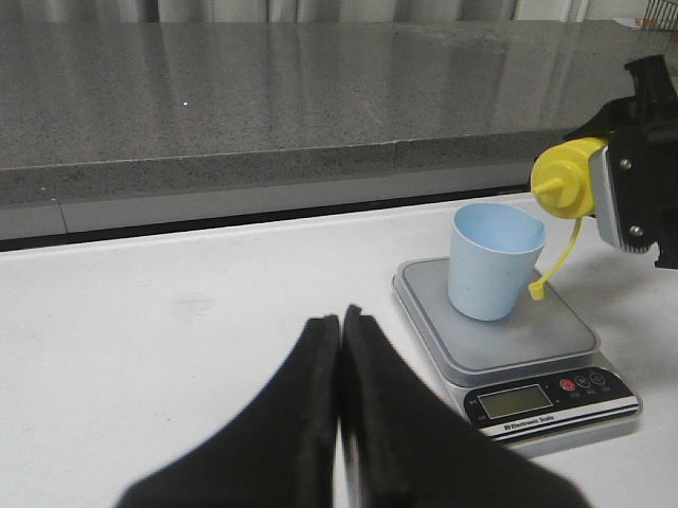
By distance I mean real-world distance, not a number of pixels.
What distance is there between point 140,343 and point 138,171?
0.185 m

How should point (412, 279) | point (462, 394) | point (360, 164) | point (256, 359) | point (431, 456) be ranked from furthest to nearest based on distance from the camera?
point (360, 164)
point (412, 279)
point (256, 359)
point (462, 394)
point (431, 456)

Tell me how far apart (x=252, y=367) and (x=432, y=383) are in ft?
0.497

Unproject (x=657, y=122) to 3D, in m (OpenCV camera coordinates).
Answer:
(0.223, -0.076, 0.367)

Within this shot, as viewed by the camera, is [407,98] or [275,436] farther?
[407,98]

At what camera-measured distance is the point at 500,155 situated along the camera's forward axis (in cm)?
67.0

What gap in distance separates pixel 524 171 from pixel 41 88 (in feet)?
2.156

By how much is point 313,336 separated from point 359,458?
0.033 meters

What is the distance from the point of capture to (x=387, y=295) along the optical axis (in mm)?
527

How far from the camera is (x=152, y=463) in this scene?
0.365 metres

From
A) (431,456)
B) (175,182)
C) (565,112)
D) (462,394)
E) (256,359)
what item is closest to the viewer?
(431,456)

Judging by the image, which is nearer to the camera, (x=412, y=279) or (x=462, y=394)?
(x=462, y=394)

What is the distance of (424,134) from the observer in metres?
0.631

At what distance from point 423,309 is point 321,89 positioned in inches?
16.25

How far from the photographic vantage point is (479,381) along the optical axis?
16.12 inches

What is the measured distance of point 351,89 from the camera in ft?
2.491

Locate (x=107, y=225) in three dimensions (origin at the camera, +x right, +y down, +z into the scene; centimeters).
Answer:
(-25.7, -0.5, 57.9)

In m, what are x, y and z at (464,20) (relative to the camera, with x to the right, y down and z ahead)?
(0.296, -0.499, 1.241)

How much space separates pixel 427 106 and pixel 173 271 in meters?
0.404

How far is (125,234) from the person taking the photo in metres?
0.592

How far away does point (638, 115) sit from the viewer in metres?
0.378

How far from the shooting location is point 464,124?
669mm
